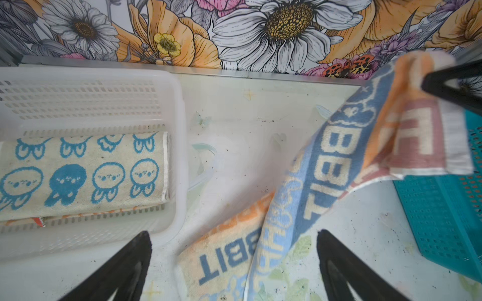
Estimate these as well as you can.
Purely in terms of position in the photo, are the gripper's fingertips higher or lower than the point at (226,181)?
lower
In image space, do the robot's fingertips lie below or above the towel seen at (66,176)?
below
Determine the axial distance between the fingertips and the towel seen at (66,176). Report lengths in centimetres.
16.9
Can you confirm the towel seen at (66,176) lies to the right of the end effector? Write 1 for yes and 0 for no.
0
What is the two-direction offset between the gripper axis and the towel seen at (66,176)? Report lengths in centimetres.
27.4 to the left, 8.0 down
